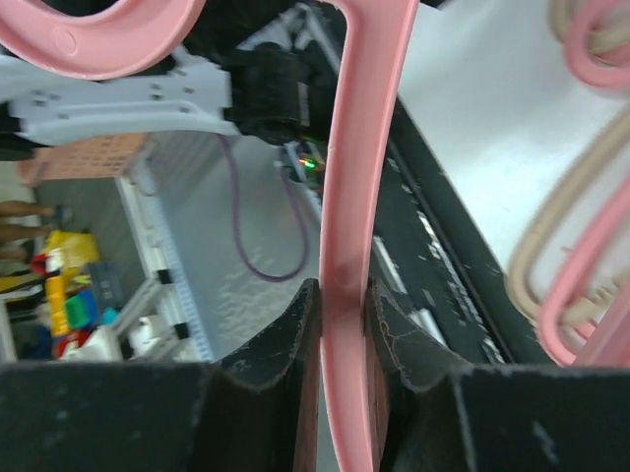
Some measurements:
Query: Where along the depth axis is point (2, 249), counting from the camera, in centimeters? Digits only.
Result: 348.9
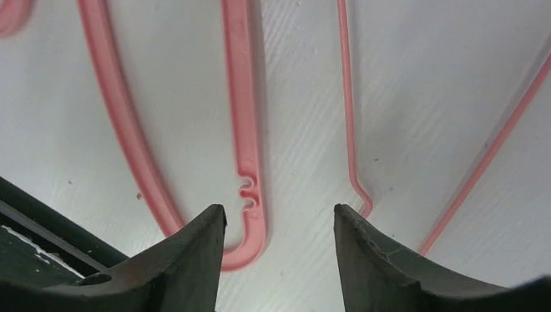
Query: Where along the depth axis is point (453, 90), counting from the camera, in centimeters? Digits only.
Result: 19.6
